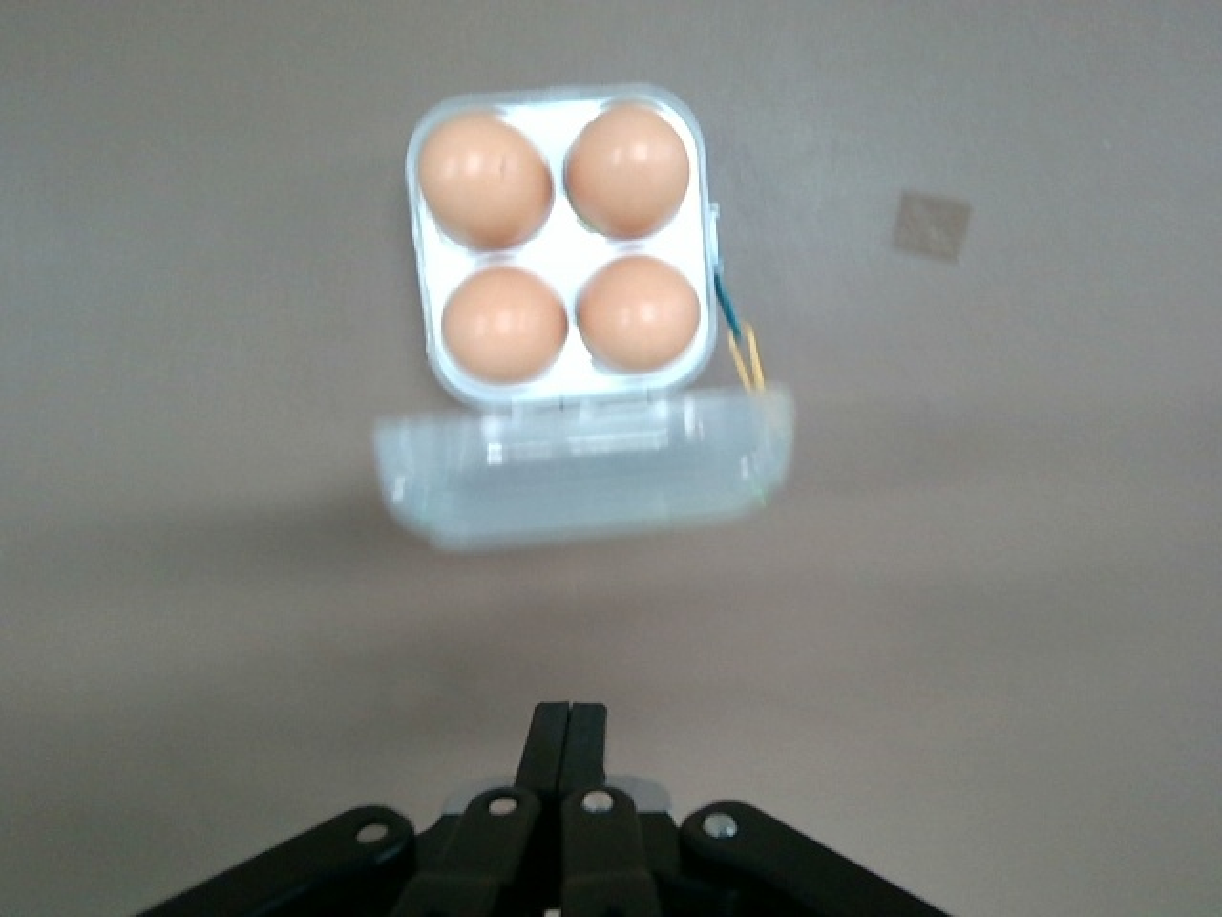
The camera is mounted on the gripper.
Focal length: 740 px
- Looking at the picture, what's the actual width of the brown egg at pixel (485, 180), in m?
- 0.039 meters.
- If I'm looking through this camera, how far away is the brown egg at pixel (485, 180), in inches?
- 8.9 inches.
